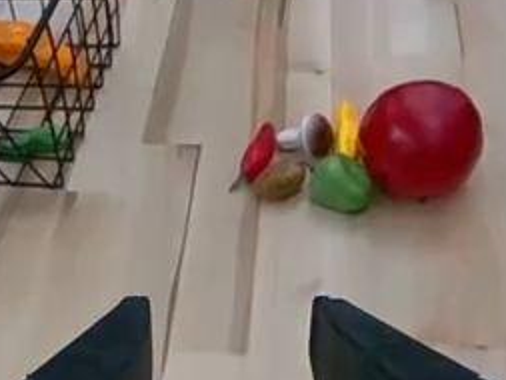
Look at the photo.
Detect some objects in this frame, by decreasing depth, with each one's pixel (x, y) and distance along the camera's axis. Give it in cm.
- yellow corn: [347, 119], 42.7 cm
- red chili pepper: [261, 151], 41.8 cm
- white mushroom: [313, 139], 41.1 cm
- green bell pepper: [339, 183], 38.4 cm
- red tomato: [421, 139], 36.1 cm

